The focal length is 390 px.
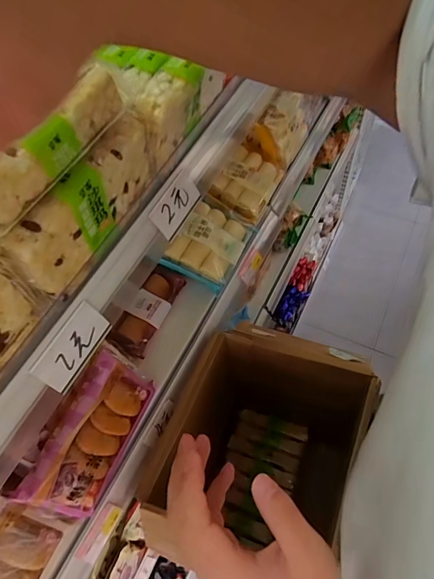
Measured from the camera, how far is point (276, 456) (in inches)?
29.24

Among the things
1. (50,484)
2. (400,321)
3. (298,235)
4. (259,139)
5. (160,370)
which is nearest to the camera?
(50,484)

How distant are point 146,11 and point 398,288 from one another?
1686mm

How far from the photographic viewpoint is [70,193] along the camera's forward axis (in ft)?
0.896

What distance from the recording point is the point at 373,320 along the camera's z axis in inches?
65.51

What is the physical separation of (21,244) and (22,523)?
361 mm

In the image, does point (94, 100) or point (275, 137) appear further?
point (275, 137)

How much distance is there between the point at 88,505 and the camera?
47.8 centimetres

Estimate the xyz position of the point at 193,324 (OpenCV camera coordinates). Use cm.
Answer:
(-3.8, 5.9, 63.3)

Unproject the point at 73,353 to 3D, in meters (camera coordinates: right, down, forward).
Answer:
(-0.117, 0.053, 0.319)

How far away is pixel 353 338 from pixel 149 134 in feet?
4.981

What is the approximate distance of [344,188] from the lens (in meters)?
1.724

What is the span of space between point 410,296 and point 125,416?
1.479m

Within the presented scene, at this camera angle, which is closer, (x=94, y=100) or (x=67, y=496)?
(x=94, y=100)

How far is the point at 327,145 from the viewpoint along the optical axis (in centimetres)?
128.1

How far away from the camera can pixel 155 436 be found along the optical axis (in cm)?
55.9

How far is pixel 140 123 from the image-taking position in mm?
318

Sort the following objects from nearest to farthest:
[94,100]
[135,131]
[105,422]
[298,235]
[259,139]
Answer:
[94,100] < [135,131] < [105,422] < [259,139] < [298,235]

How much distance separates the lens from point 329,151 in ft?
4.273

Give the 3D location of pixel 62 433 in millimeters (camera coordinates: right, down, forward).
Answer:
(-183, 172, 459)

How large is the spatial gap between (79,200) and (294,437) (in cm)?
66.1

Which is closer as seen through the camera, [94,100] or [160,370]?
[94,100]

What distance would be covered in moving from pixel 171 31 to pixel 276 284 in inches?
38.35
